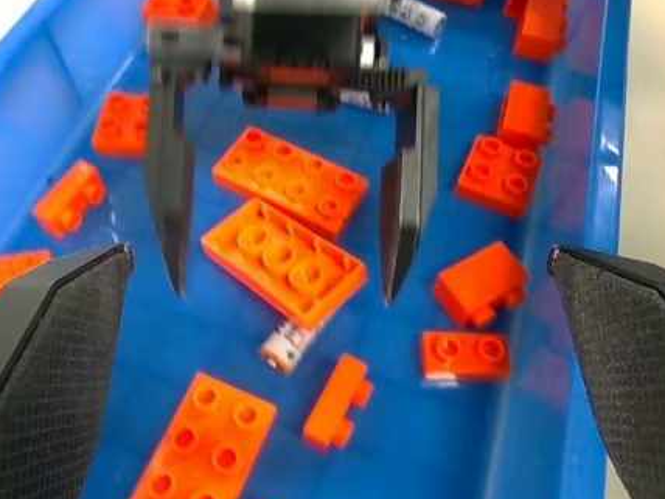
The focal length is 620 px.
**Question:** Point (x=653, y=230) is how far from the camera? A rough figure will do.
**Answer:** Approximately 27 cm.

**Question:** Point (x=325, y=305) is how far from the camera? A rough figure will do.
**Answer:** Approximately 21 cm.

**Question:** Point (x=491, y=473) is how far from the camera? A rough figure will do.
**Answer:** Approximately 20 cm.

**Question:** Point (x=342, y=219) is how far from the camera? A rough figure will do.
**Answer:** Approximately 25 cm.

